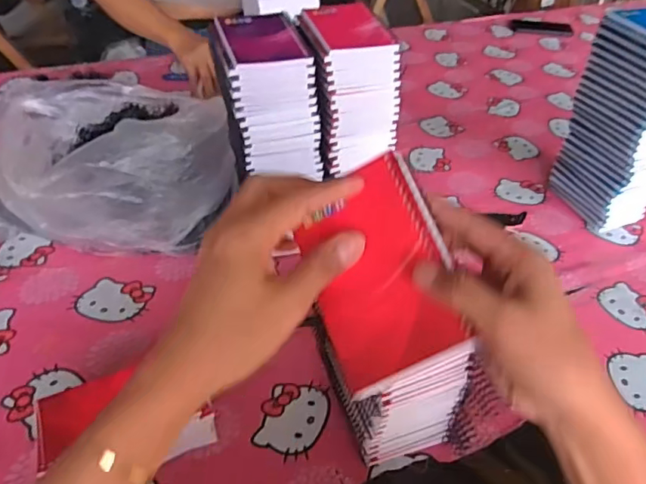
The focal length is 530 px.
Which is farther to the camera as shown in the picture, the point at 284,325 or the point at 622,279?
the point at 622,279

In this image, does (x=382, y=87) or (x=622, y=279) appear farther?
(x=622, y=279)

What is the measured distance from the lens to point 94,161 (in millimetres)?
662

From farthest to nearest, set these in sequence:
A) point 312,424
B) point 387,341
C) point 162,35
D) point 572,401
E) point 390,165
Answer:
point 162,35
point 312,424
point 390,165
point 387,341
point 572,401

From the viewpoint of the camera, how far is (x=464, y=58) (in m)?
1.323

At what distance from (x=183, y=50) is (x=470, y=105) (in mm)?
594

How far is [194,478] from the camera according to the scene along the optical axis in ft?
1.736

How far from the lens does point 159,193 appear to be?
2.322ft

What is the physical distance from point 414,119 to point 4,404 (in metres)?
0.829

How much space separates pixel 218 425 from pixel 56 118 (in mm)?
588

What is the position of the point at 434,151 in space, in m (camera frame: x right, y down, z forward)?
(0.210, -0.169, 0.985)

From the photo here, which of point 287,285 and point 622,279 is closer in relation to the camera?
point 287,285

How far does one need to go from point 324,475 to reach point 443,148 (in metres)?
0.668

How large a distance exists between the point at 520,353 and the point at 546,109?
1007mm

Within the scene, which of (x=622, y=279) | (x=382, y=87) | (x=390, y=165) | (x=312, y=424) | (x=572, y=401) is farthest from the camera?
(x=622, y=279)

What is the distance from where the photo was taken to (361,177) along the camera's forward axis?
1.101 ft

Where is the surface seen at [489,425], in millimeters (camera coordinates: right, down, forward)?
(180, 198, 546)

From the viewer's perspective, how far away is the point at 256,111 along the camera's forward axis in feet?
1.989

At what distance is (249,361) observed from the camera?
28.4 cm

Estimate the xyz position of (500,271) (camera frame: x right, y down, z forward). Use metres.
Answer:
(0.100, 0.017, 0.288)

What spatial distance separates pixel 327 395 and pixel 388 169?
13.54 inches

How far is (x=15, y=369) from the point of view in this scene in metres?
0.635

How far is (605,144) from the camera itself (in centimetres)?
76.1
